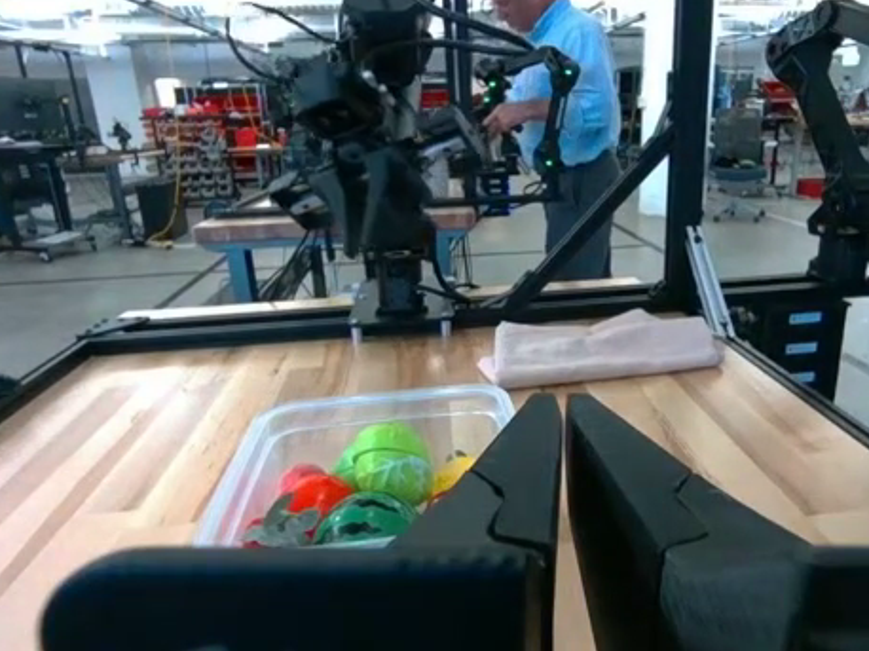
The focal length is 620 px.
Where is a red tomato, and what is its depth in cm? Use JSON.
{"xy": [323, 490], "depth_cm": 35.0}
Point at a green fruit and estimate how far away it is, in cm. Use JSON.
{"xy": [369, 515], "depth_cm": 32.0}
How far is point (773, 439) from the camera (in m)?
0.48
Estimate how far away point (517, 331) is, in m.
0.71
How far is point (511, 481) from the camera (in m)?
0.07
